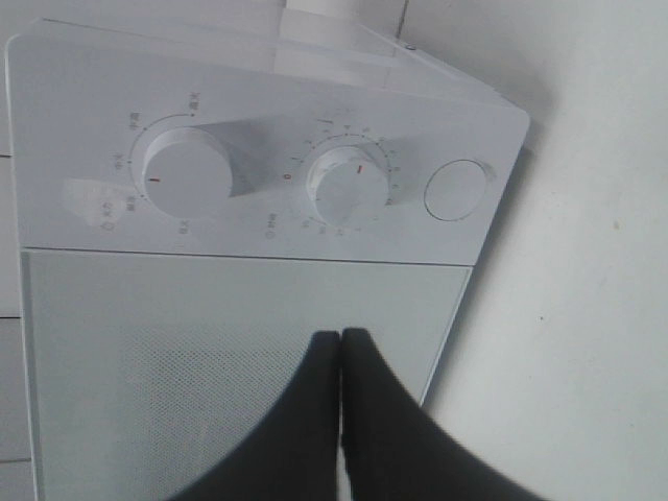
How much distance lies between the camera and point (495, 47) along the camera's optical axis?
332 millimetres

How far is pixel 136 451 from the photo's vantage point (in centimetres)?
30.3

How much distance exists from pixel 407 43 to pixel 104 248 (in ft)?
1.018

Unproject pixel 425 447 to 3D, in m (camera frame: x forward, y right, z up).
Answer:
(0.073, 0.013, -0.030)

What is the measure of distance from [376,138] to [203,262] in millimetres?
105

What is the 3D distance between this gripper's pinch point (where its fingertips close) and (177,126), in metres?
0.142

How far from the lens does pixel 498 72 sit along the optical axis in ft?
1.065

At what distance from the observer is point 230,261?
0.863 ft

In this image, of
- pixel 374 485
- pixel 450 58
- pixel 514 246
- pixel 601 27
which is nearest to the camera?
pixel 374 485

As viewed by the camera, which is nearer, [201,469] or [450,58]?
[201,469]

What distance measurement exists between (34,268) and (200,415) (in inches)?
4.95

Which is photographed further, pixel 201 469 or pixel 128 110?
pixel 201 469

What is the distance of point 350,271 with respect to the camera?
283 millimetres

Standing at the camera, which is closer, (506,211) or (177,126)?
(177,126)

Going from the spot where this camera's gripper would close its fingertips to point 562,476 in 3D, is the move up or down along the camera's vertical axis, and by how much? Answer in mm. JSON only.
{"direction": "down", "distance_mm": 80}

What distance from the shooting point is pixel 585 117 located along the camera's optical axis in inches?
9.95

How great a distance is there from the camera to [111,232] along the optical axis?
0.791 ft

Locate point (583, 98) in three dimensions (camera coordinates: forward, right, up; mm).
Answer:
(255, 121, 64)

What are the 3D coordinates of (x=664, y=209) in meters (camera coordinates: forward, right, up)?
(0.207, 0.130, 0.009)

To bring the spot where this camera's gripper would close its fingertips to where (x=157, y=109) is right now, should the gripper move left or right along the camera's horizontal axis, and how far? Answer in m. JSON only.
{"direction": "left", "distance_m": 0.074}

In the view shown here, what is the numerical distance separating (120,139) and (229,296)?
0.096 m

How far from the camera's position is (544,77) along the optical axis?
284mm

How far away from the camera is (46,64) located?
203 millimetres

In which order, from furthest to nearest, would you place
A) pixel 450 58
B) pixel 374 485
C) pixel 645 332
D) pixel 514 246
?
pixel 450 58 → pixel 514 246 → pixel 645 332 → pixel 374 485

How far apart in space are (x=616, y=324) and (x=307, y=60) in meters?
0.190

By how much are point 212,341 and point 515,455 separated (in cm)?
16.8

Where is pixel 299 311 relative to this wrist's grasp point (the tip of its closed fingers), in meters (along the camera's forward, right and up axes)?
(0.169, -0.020, -0.013)
